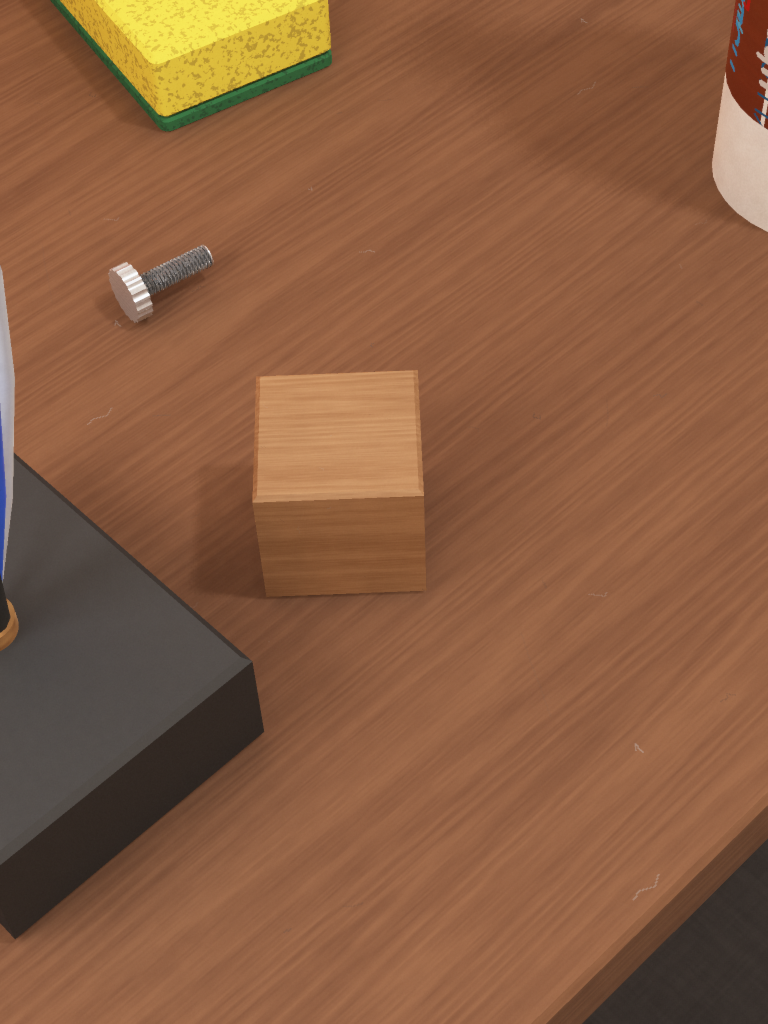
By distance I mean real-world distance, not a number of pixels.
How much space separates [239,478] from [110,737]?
4.79 inches

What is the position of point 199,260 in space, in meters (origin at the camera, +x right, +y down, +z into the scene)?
(-0.061, -0.083, 0.570)

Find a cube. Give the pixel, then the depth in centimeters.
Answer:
(339,483), 46.5 centimeters

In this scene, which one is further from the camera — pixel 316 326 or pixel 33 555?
pixel 316 326

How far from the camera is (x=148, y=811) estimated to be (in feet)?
1.47

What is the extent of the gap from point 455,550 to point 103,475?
0.11 metres

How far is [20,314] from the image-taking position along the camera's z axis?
0.57 meters

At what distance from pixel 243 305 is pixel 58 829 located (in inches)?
8.41

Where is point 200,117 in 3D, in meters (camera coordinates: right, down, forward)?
(-0.067, -0.143, 0.631)

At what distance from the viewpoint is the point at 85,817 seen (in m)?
0.42

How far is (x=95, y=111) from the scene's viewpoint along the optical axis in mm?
638

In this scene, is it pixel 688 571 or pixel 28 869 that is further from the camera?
pixel 688 571

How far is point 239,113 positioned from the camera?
0.63 meters

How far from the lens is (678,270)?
1.890 ft

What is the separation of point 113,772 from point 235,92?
302 millimetres

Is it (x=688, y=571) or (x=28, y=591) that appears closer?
(x=28, y=591)

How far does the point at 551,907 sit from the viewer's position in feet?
1.43

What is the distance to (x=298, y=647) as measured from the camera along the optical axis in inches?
19.21
